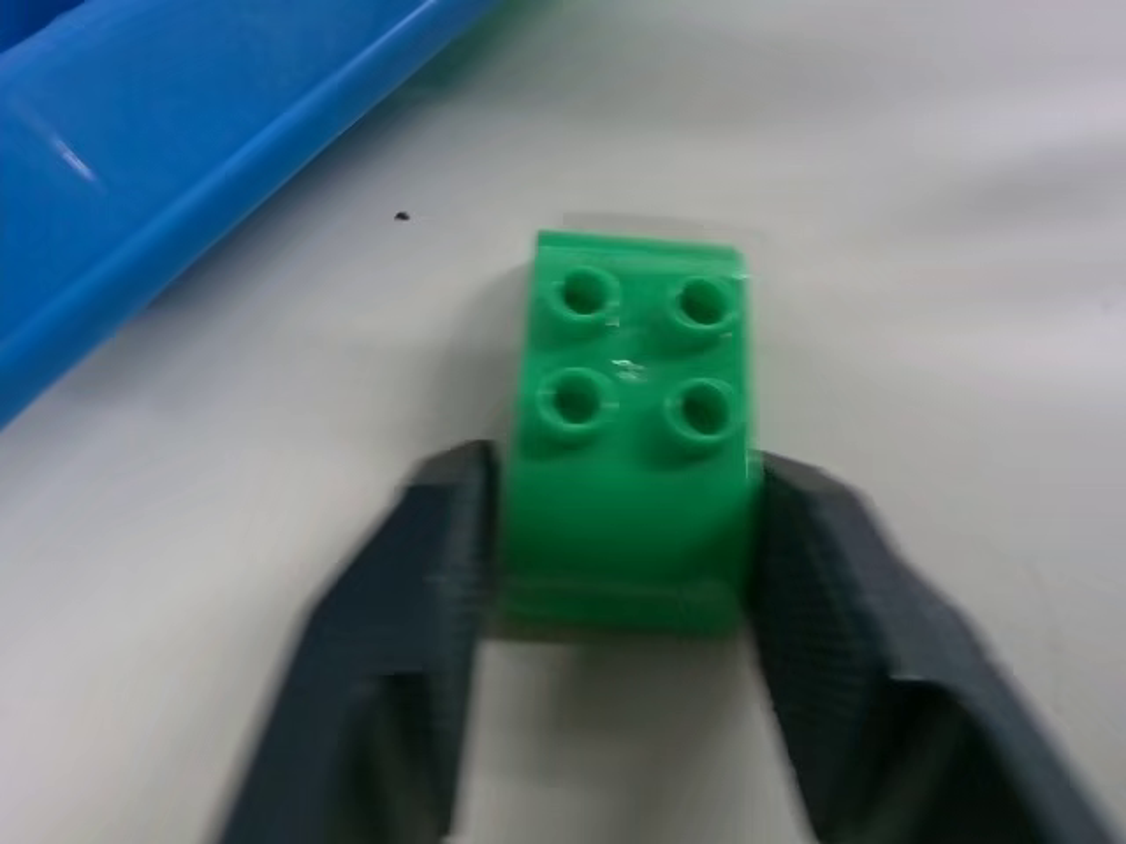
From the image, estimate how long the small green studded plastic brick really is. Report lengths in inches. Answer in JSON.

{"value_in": 2.2}

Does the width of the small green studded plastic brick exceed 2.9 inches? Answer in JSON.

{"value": false}

